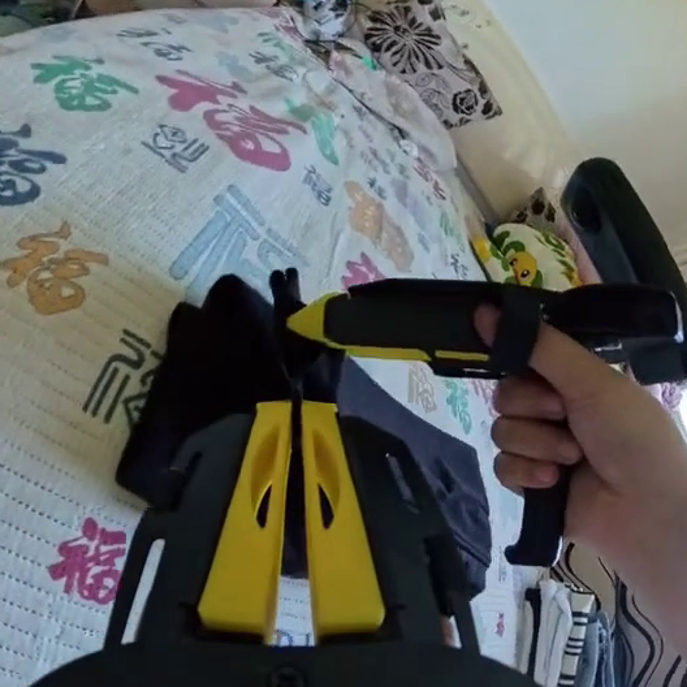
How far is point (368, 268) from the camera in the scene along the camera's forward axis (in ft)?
1.662

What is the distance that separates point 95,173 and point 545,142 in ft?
6.146

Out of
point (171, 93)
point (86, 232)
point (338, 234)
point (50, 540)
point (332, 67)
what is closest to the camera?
point (50, 540)

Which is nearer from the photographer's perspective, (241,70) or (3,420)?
(3,420)

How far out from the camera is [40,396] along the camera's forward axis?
155mm

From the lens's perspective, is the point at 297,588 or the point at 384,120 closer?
the point at 297,588

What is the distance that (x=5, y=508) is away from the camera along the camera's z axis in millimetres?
118

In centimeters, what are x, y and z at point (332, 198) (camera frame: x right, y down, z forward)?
(-1.2, -21.1, 51.7)

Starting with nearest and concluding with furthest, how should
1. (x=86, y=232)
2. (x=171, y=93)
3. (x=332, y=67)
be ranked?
(x=86, y=232)
(x=171, y=93)
(x=332, y=67)

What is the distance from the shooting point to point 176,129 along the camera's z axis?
1.028 ft

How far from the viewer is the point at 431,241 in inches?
31.76

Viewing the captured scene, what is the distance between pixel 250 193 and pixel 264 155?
0.257 ft

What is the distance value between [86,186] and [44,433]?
186 mm

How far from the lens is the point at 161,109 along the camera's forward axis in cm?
31.3

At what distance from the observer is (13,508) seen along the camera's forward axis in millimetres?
122

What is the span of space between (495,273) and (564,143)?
0.986m

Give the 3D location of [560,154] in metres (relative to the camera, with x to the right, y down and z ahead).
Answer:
(1.047, -0.924, 1.494)

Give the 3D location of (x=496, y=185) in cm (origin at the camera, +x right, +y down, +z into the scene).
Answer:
(74.6, -77.2, 163.8)

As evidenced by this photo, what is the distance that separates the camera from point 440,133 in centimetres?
118.1

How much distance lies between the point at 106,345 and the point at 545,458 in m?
0.246

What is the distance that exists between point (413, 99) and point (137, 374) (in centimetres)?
131.8

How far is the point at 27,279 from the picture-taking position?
0.557ft

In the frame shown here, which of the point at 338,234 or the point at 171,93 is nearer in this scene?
the point at 171,93
